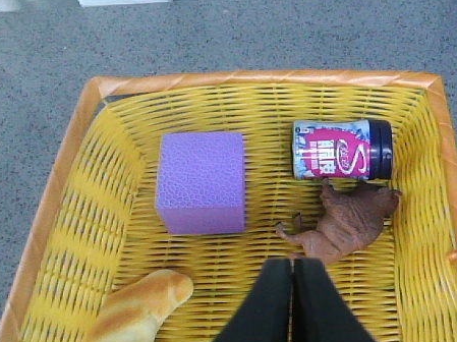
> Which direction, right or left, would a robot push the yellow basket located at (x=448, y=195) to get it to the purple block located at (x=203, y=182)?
Left
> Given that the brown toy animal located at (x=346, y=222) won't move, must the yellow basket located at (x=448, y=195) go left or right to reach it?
Left
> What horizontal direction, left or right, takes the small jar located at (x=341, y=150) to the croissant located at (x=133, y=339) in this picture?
Left
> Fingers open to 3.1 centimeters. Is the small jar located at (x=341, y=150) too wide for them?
Yes
